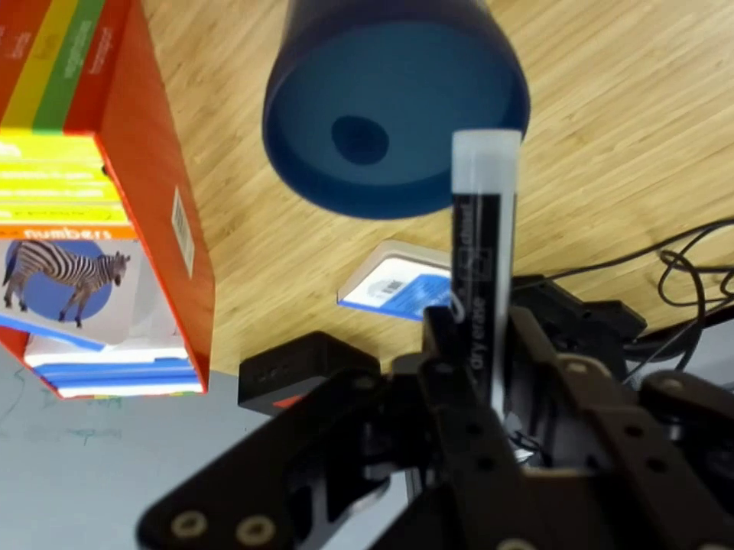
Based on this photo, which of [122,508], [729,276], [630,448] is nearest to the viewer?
[630,448]

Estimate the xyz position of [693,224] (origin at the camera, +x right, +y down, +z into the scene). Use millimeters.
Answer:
(268, -41, 456)

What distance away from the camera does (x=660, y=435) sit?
9.5 centimetres

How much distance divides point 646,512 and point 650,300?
0.545 m

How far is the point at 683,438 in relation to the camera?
0.113 meters

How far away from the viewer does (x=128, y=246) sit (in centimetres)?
37.8

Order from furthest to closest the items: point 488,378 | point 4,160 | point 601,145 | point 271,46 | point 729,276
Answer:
point 729,276
point 601,145
point 271,46
point 4,160
point 488,378

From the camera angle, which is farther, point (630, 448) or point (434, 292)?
point (434, 292)

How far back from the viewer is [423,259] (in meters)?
0.448

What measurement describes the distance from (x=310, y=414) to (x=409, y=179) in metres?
0.133

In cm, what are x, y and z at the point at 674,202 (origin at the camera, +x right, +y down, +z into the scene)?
(23.9, -5.6, 43.0)

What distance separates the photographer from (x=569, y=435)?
0.111 metres

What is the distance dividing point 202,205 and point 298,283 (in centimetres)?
12.8

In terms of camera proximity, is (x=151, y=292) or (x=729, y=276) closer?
(x=151, y=292)

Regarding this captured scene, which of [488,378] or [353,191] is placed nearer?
[488,378]

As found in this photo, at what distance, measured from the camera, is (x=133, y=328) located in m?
0.366

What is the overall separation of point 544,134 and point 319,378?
0.329m

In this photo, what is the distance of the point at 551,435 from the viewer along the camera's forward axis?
0.125 metres

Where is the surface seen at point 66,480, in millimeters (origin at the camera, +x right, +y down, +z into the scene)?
(-549, 376, 1038)

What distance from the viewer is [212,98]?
1.053 feet

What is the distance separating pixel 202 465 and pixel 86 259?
3.199 ft

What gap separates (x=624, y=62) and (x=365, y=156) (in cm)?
19.4

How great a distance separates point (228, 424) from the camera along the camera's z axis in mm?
1296
